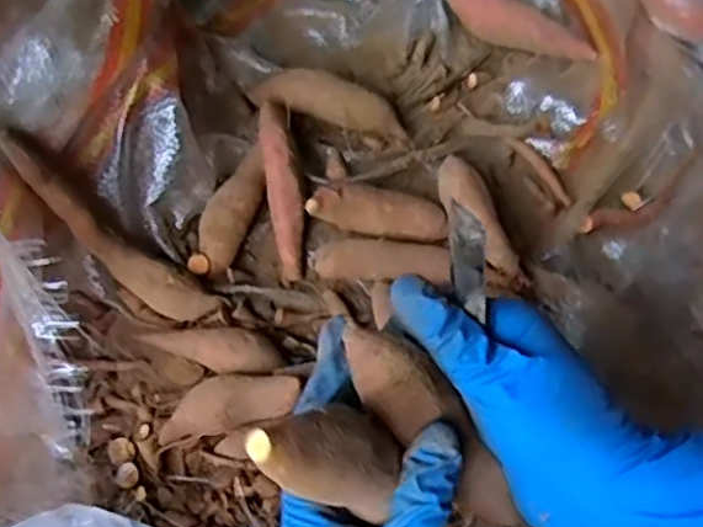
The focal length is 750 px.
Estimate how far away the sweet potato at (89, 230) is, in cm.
47.0
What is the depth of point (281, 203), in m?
0.497
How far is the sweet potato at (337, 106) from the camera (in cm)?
52.4
